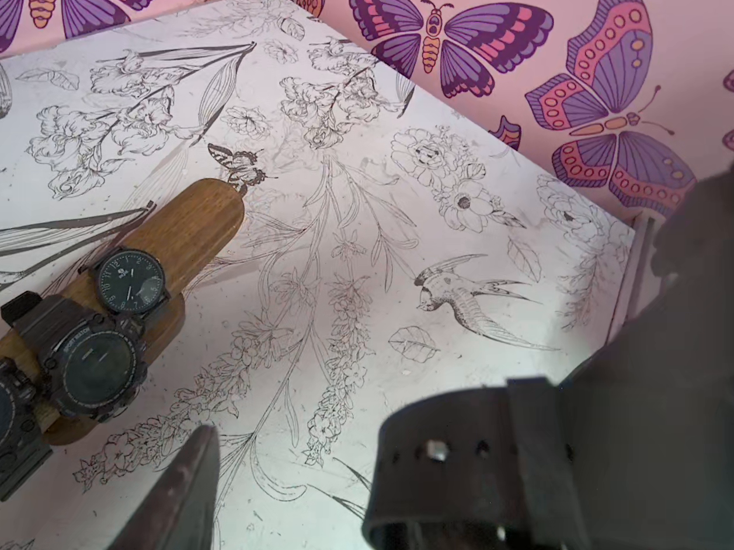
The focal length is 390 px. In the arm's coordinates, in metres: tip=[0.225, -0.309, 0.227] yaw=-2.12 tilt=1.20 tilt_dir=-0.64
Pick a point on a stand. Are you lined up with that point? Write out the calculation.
Stand: pixel (193, 224)
Going straight down, the gripper lands at: (243, 542)
Gap right in the picture: about -0.062 m
Gap up in the picture: about 0.171 m
Picture right, in the arm's axes = (cos(yaw), sin(yaw)) = (cos(-2.12), sin(-2.12)) = (-0.522, -0.853)
Picture up, in the arm's axes = (-sin(yaw), cos(yaw)) = (0.853, -0.522)
Move = gap right * picture right + gap up * picture up = -0.062 * (-0.522, -0.853) + 0.171 * (0.853, -0.522) = (0.178, -0.036) m
Goal = tip + move = (0.225, -0.309) + (0.178, -0.036) = (0.403, -0.345) m
Distance to move = sqrt(0.178^2 + (-0.036)^2) = 0.182 m
Lined up (within 0.02 m)? 0.182 >= 0.02, so no
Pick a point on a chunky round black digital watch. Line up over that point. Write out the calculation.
Chunky round black digital watch: pixel (93, 370)
Going straight down, the gripper lands at: (243, 542)
Gap right in the picture: about -0.095 m
Gap up in the picture: about 0.063 m
Picture right, in the arm's axes = (cos(yaw), sin(yaw)) = (cos(-2.12), sin(-2.12)) = (-0.522, -0.853)
Picture up, in the arm's axes = (-sin(yaw), cos(yaw)) = (0.853, -0.522)
Move = gap right * picture right + gap up * picture up = -0.095 * (-0.522, -0.853) + 0.063 * (0.853, -0.522) = (0.103, 0.048) m
Goal = tip + move = (0.225, -0.309) + (0.103, 0.048) = (0.328, -0.261) m
Distance to move = sqrt(0.103^2 + 0.048^2) = 0.114 m
Lined up before the move (within 0.02 m)? 0.114 >= 0.02, so no
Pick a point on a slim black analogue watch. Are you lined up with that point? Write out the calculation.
Slim black analogue watch: pixel (132, 282)
Going straight down, the gripper lands at: (243, 542)
Gap right in the picture: about -0.090 m
Gap up in the picture: about 0.116 m
Picture right, in the arm's axes = (cos(yaw), sin(yaw)) = (cos(-2.12), sin(-2.12)) = (-0.522, -0.853)
Picture up, in the arm's axes = (-sin(yaw), cos(yaw)) = (0.853, -0.522)
Move = gap right * picture right + gap up * picture up = -0.090 * (-0.522, -0.853) + 0.116 * (0.853, -0.522) = (0.146, 0.016) m
Goal = tip + move = (0.225, -0.309) + (0.146, 0.016) = (0.371, -0.293) m
Distance to move = sqrt(0.146^2 + 0.016^2) = 0.147 m
Lined up (within 0.02 m)? 0.147 >= 0.02, so no
